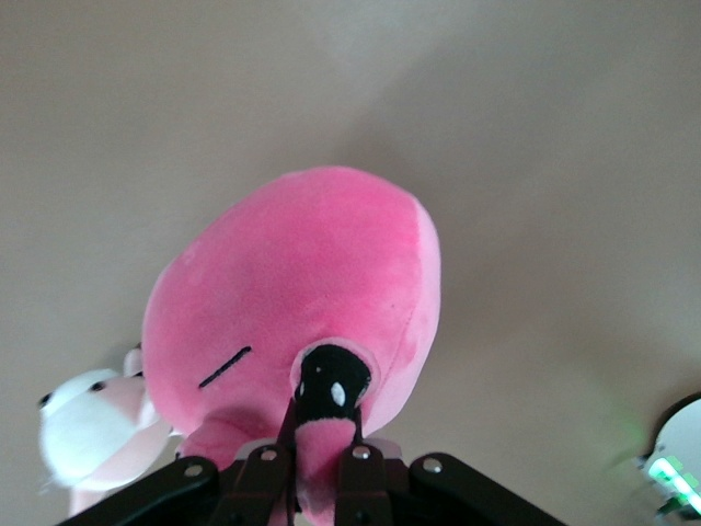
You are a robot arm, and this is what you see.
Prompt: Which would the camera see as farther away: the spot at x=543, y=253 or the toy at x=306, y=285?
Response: spot at x=543, y=253

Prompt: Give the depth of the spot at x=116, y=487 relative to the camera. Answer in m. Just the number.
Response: 0.401

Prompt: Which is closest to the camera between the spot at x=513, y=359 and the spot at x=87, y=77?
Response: spot at x=87, y=77

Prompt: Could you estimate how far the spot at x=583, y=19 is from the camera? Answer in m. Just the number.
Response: 0.383

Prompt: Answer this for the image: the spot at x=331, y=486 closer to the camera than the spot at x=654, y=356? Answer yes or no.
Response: yes

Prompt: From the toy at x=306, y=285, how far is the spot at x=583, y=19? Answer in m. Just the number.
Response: 0.383

